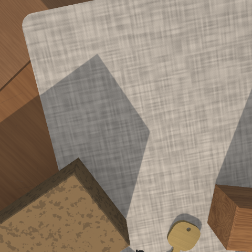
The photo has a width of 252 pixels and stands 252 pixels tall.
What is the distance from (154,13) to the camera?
18.8 cm

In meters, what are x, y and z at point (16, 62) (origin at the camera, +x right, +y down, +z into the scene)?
(-0.388, -0.224, 0.836)

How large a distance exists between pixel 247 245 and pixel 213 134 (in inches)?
3.49

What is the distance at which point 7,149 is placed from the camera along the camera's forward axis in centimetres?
19.9

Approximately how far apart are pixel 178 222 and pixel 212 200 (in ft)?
0.118

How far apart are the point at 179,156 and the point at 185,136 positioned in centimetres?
1.9

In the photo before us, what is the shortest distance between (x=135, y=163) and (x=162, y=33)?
0.108 metres

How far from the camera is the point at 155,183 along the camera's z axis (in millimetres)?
217

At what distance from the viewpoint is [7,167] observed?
202 millimetres

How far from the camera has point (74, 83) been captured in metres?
0.193

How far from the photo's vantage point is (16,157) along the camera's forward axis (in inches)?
7.93

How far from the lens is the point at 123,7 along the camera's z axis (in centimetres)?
18.5

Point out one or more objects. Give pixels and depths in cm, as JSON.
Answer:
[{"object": "box", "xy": [56, 218], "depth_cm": 17.7}, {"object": "block", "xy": [245, 218], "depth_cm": 18.7}, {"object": "key", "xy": [183, 235], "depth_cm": 22.7}]

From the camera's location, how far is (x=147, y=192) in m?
0.218

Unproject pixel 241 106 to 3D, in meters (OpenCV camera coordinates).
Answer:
(0.096, -0.016, 0.210)
